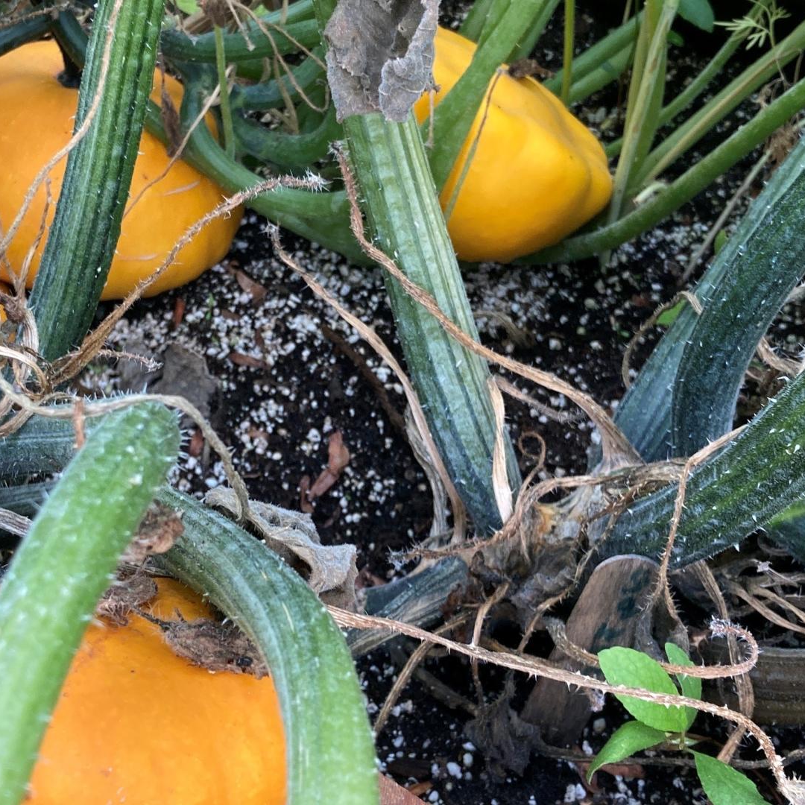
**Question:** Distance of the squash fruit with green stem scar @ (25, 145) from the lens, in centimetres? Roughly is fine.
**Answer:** 76

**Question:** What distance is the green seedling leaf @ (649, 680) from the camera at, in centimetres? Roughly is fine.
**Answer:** 52

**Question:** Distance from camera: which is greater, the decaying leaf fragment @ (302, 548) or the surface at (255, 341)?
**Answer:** surface at (255, 341)

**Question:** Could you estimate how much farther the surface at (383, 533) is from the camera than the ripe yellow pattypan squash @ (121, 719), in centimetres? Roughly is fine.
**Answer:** 24

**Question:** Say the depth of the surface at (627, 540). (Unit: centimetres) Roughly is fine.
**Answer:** 58

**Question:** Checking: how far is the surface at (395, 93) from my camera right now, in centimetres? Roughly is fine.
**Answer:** 57

